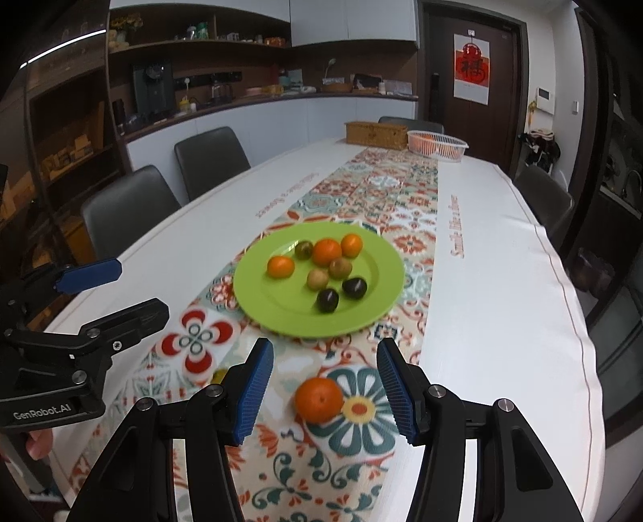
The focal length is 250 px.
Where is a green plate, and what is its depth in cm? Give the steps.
Position in the image: (282, 305)
Opposite edges: (233, 287), (404, 272)
Size in pixels = √((404 − 233)² + (287 − 272)²) = 172 px
True size ≈ 21.3 cm
Depth = focal length × true size / size in pixels = 250 × 21.3 / 172 = 31.0 cm
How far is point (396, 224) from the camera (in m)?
0.427
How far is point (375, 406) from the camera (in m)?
0.197
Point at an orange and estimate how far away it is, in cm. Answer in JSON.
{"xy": [318, 397], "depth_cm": 17.7}
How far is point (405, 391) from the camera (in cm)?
8.0
